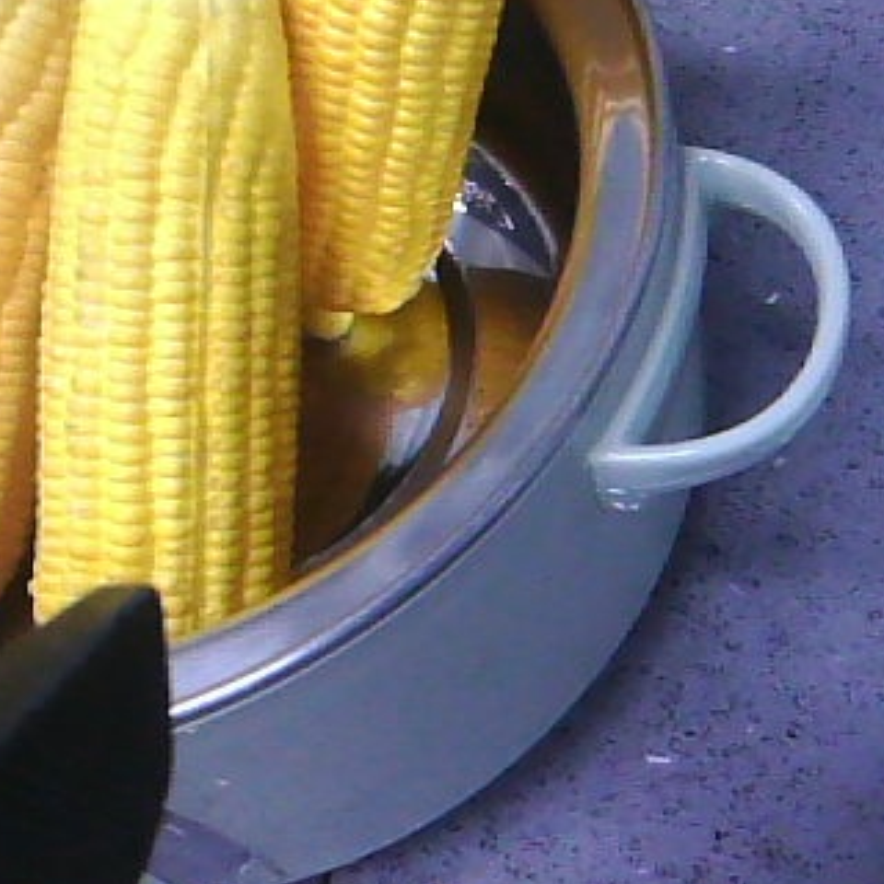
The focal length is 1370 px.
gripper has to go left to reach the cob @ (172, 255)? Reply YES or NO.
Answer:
YES
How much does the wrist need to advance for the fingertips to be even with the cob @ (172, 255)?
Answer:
0.151 meters
